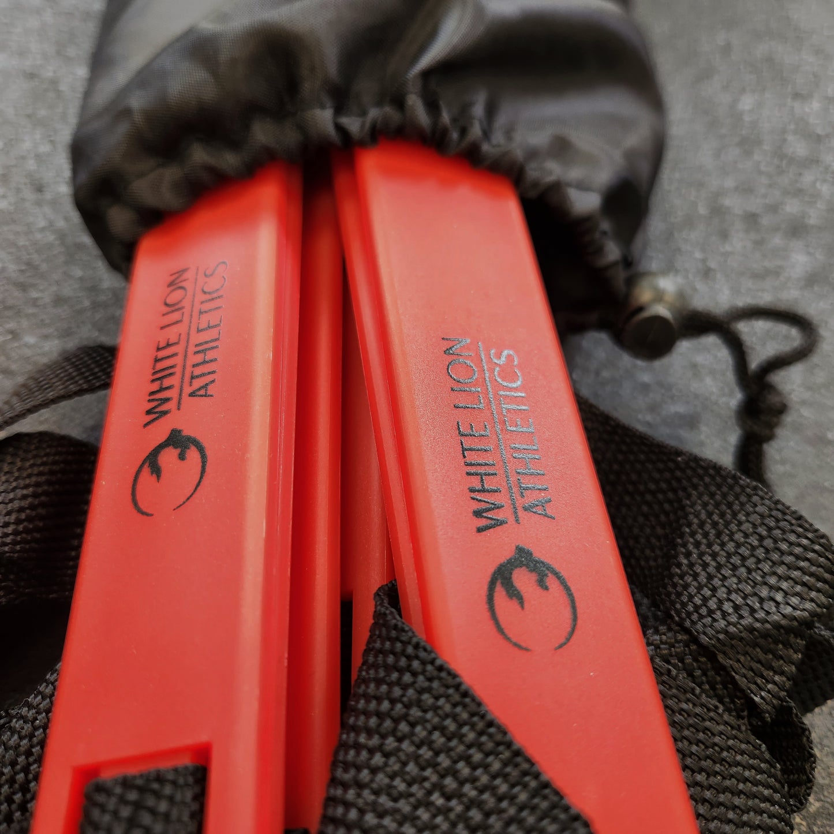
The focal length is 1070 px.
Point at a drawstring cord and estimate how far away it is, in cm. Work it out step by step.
Position in the image: (756, 378)
Endpoints: (748, 306), (766, 485)
Span in the image = √((766 - 748)² + (485 - 306)²) = 180 px
Actual span ≈ 3.8 cm
Distance = focal length × actual span / span in the image = 1070 × 3.8 / 180 = 22.6 cm
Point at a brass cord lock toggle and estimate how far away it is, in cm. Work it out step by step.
Position in the image: (651, 315)
Endpoints: (640, 358), (662, 275)
Span in the image = √((662 - 640)² + (358 - 275)²) = 86 px
Actual span ≈ 1.8 cm
Distance = focal length × actual span / span in the image = 1070 × 1.8 / 86 = 22.4 cm
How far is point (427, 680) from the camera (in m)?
0.15
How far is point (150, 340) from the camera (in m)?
0.19
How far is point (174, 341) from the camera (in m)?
0.19
